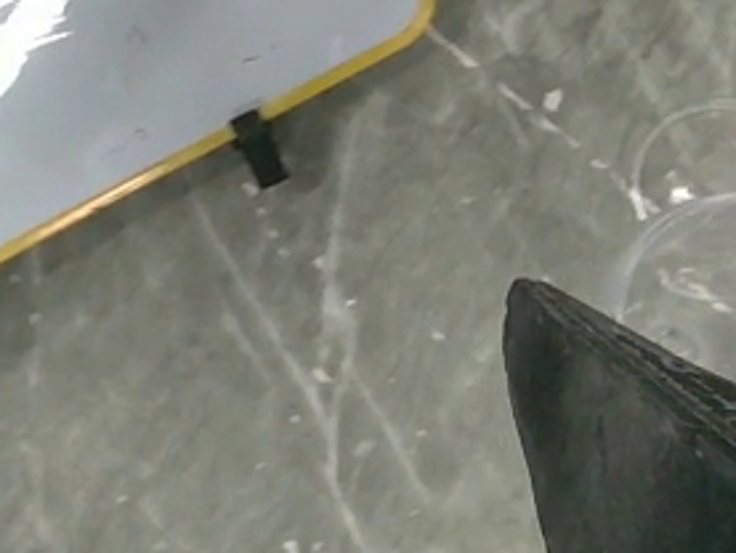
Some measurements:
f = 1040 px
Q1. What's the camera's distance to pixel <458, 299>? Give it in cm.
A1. about 42.2 centimeters

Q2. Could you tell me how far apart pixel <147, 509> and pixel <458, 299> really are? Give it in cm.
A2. about 15.1 centimeters

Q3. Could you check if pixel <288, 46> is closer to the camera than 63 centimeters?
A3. yes

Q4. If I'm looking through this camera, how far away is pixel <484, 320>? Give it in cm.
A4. about 42.0 centimeters

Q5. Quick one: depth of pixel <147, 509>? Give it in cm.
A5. about 42.3 centimeters

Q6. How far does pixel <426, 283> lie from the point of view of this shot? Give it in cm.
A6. about 42.4 centimeters

